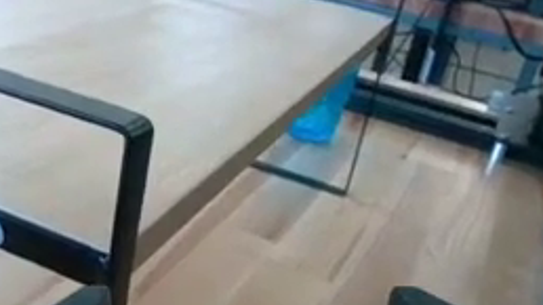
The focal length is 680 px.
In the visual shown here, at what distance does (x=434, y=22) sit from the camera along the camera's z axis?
5.729 ft

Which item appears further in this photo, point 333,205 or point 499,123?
point 499,123

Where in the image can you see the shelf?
(47, 76)

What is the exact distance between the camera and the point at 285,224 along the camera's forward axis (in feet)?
1.65

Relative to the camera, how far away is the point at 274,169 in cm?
58.7

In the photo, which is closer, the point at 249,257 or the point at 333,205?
the point at 249,257

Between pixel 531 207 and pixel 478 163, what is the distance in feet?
0.29

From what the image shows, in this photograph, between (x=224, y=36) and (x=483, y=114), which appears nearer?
(x=224, y=36)

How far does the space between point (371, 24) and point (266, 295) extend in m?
0.20

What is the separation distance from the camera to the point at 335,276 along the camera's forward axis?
45.0cm

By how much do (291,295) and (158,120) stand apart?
0.21 metres

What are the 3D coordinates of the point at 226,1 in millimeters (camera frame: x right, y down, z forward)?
(-31, -99, 456)

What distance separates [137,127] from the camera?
0.14 m

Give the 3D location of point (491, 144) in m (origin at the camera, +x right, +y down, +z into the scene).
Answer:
(0.226, -0.007, 0.743)

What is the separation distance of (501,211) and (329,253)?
207 millimetres

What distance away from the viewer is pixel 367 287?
448 millimetres

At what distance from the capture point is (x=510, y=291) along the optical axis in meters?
0.48

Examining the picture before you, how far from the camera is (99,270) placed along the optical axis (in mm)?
154
